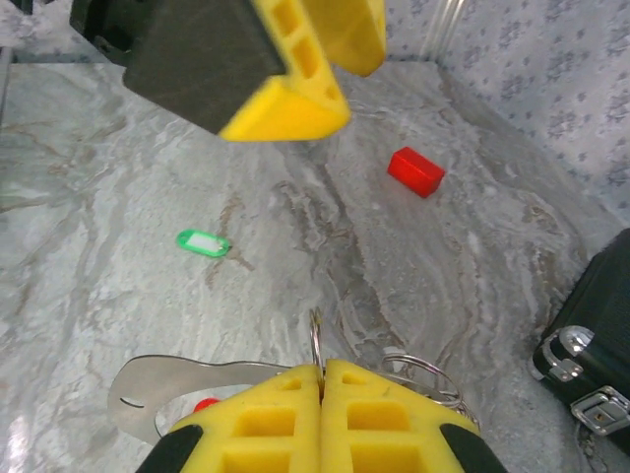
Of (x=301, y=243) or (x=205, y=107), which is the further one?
(x=301, y=243)

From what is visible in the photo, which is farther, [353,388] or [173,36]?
[173,36]

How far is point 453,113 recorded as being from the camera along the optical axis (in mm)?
628

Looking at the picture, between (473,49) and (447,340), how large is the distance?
62.0 centimetres

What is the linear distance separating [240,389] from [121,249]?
16.4 cm

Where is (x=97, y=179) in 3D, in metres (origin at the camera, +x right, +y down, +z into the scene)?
(-0.221, -0.058, 0.387)

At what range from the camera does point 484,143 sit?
57.9cm

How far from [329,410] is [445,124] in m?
0.601

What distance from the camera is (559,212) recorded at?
49.0 cm

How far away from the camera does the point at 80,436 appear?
0.236 metres

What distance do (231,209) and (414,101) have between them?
40.0 centimetres

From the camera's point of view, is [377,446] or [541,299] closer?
[377,446]

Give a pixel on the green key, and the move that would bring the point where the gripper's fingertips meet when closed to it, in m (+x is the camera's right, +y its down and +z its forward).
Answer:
[204, 243], offset (-0.103, -0.029, 0.258)

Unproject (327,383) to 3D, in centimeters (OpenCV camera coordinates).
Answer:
(0.2, 3.0, 7.8)

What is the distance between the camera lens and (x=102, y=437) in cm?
23.8

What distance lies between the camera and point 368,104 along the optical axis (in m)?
0.595

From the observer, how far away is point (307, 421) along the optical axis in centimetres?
6.5

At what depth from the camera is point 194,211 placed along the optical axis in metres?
0.381
